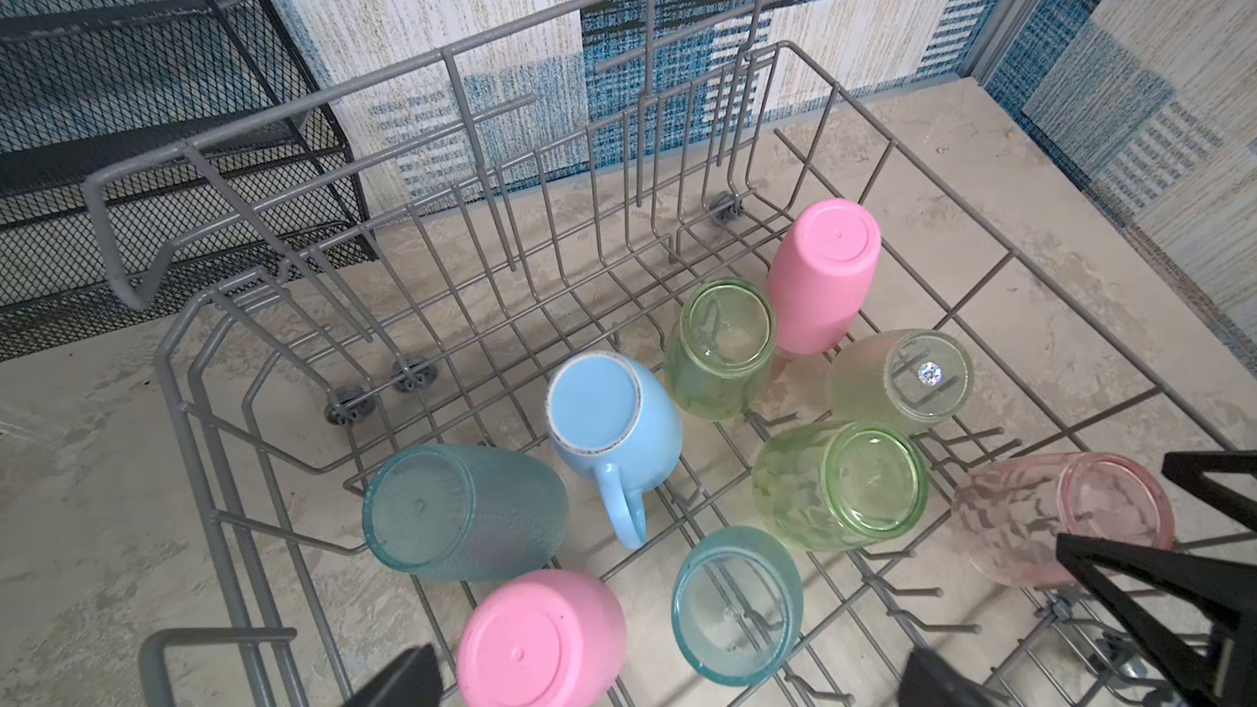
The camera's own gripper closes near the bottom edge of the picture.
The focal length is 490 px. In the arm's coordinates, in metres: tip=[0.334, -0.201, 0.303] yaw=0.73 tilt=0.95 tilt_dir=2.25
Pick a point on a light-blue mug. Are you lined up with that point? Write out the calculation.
Light-blue mug: at (609, 408)
Spot straight below the gripper: (635, 675)
Offset right in the image ≈ -0.020 m
Offset up in the image ≈ 0.125 m
Image right, in the arm's axes = (cos(yaw), sin(yaw)) = (cos(0.73), sin(0.73)) = (0.745, 0.667)
Image up, in the arm's axes = (-sin(yaw), cos(yaw)) = (-0.667, 0.745)
Move = offset right × image right + offset up × image up = -0.020 × (0.745, 0.667) + 0.125 × (-0.667, 0.745) = (-0.098, 0.080) m
New position = tip + move = (0.334, -0.201) + (-0.098, 0.080) = (0.236, -0.121) m
Length of the move = √((-0.098)² + 0.080²) = 0.127 m
Lined up (within 0.02 m)? 0.127 ≥ 0.02, so no
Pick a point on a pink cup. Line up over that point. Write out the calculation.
Pink cup: at (541, 655)
Spot straight below the gripper: (635, 675)
Offset right in the image ≈ -0.046 m
Offset up in the image ≈ 0.009 m
Image right, in the arm's axes = (cos(yaw), sin(yaw)) = (cos(0.73), sin(0.73)) = (0.745, 0.667)
Image up, in the arm's axes = (-sin(yaw), cos(yaw)) = (-0.667, 0.745)
Move = offset right × image right + offset up × image up = -0.046 × (0.745, 0.667) + 0.009 × (-0.667, 0.745) = (-0.040, -0.024) m
New position = tip + move = (0.334, -0.201) + (-0.040, -0.024) = (0.294, -0.225) m
Length of the move = √((-0.040)² + (-0.024)²) = 0.047 m
Lined up already (within 0.02 m)? 0.047 ≥ 0.02, so no
